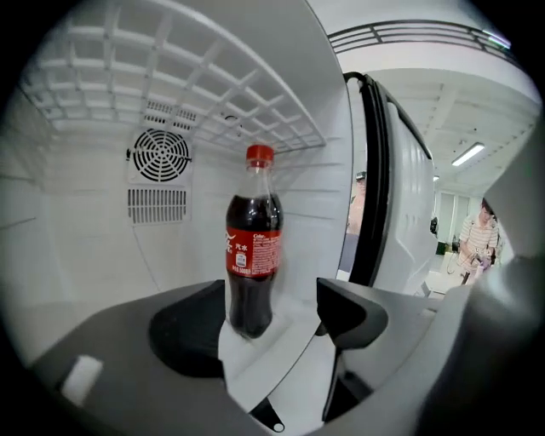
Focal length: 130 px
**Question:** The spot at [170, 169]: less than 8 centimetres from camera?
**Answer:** No

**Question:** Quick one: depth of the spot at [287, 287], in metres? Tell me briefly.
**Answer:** The spot at [287, 287] has a depth from the camera of 0.233 metres.

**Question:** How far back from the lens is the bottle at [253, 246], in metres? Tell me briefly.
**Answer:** The bottle at [253, 246] sits 0.116 metres from the camera.

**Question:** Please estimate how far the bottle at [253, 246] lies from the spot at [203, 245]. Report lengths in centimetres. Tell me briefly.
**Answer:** The estimated distance from the spot at [203, 245] to the bottle at [253, 246] is 15.8 centimetres.

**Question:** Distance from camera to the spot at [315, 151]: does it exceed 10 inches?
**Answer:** No

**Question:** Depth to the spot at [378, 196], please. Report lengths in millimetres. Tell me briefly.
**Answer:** The spot at [378, 196] sits 148 millimetres from the camera.

